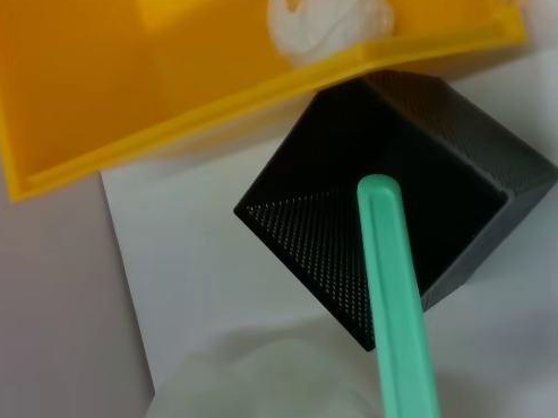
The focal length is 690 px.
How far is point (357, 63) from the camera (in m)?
0.22
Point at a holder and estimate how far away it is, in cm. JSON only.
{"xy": [461, 159], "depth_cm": 21.3}
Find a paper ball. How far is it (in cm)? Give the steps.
Position in the image: (331, 16)
Opposite edges: (267, 22), (394, 22)
Apparent size = 394 - 267 = 127 px
True size ≈ 5.6 cm
Distance from the camera = focal length · true size / apparent size = 690 · 5.6 / 127 = 30.4 cm
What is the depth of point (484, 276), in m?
0.32
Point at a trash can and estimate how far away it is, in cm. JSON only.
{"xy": [66, 58], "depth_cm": 34.9}
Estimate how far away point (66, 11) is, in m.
0.36
